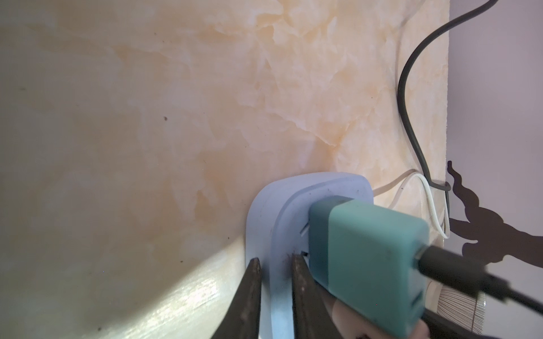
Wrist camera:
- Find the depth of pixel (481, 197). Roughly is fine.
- Roughly 38 cm from the viewpoint.
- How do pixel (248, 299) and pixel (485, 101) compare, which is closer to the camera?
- It's pixel (248, 299).
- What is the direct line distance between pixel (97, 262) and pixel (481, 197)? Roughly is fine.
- Straight line: 57 cm.
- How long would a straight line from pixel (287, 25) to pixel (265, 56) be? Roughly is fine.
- Around 3 cm, point to point.
